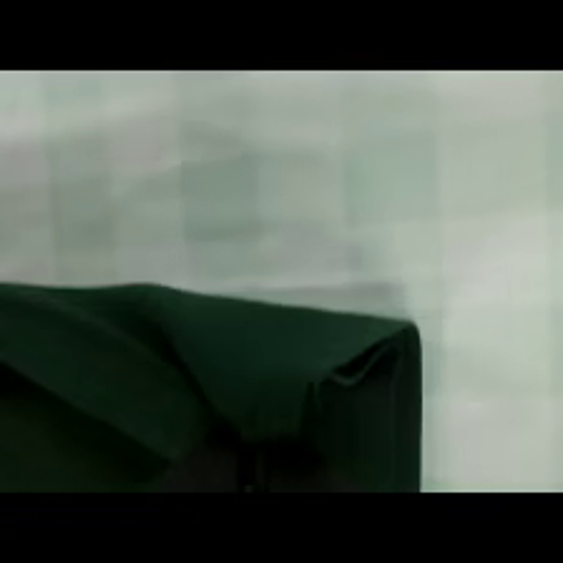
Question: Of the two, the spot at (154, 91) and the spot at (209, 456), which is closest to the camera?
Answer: the spot at (209, 456)

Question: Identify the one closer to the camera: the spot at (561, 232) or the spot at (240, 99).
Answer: the spot at (561, 232)

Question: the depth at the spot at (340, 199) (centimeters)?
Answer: about 25.8 centimetres

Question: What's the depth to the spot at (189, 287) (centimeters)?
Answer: about 28.8 centimetres

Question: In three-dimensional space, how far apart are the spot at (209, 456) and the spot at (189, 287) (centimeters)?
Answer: about 14.8 centimetres

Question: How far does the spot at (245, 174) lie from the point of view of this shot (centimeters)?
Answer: about 27.2 centimetres

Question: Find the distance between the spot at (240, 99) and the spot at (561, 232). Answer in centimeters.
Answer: about 15.0 centimetres

